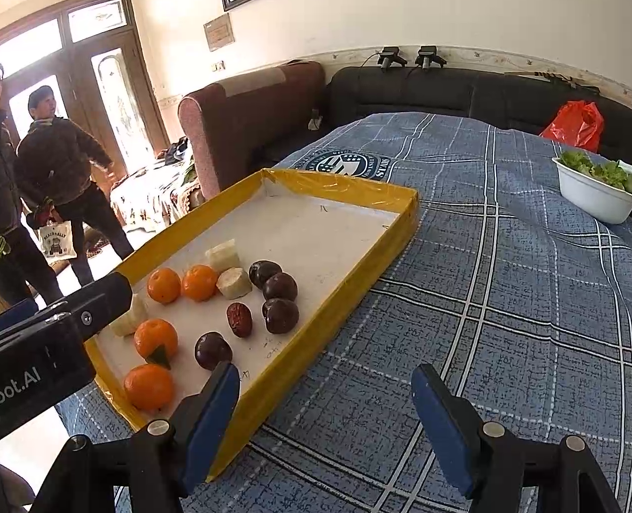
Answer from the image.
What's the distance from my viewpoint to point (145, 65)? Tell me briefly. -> From the viewpoint of this photo, point (145, 65) is 96.6 in away.
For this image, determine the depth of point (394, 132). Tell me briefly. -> Relative to the camera, point (394, 132) sits at a depth of 22.9 in.
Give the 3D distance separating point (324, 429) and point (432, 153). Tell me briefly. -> The distance separating point (324, 429) and point (432, 153) is roughly 18.1 in.
